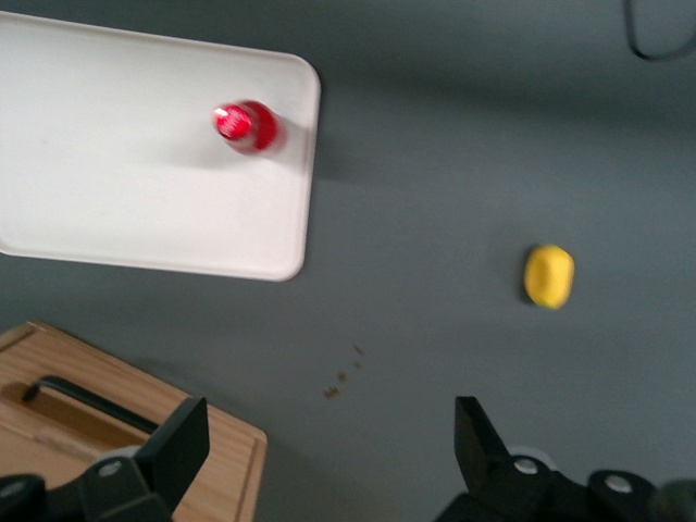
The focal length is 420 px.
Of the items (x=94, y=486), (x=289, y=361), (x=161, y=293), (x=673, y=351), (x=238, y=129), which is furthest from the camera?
(x=673, y=351)

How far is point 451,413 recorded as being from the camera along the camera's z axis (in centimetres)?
60.4

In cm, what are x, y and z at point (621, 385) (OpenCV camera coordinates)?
(39.9, 18.5, 61.7)

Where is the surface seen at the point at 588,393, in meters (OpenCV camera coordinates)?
(0.349, 0.195, 0.615)

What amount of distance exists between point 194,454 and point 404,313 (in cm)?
45.0

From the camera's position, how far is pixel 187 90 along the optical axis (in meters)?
0.477

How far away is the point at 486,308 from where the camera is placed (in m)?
0.571

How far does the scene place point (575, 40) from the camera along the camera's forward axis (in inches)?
19.69

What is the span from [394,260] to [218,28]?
34.0cm

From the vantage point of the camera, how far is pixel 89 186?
1.615 feet

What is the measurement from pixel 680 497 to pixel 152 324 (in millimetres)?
559

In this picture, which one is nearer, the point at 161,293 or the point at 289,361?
the point at 161,293

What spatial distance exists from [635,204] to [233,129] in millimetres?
524

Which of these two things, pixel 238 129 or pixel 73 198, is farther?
pixel 73 198

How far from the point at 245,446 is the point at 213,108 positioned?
1.385ft

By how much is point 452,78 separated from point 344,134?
14.6cm

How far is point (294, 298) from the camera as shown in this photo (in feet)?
1.792

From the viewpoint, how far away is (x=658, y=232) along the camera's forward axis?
0.565m

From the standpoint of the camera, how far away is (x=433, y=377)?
58.8 centimetres

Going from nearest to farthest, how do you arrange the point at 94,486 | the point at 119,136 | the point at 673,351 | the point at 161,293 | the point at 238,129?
the point at 94,486, the point at 238,129, the point at 119,136, the point at 161,293, the point at 673,351

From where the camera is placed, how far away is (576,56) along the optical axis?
1.654 ft

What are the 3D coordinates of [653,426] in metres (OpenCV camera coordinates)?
(0.462, 0.255, 0.639)

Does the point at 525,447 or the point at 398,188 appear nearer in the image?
the point at 398,188
